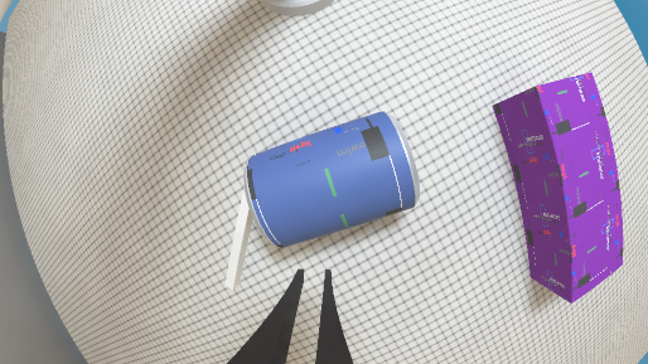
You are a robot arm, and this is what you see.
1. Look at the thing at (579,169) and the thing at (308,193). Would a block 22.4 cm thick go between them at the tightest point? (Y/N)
N
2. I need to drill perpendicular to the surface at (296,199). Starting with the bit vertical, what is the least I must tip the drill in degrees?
6
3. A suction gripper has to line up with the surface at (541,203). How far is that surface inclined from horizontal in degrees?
90
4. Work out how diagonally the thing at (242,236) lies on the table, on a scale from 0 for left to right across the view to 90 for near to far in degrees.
75
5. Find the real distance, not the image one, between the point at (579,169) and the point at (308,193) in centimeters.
20.7
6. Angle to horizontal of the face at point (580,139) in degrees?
0
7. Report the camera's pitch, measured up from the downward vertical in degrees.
6
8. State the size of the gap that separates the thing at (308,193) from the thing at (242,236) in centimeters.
1.2
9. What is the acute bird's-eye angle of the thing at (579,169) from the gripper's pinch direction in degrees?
70
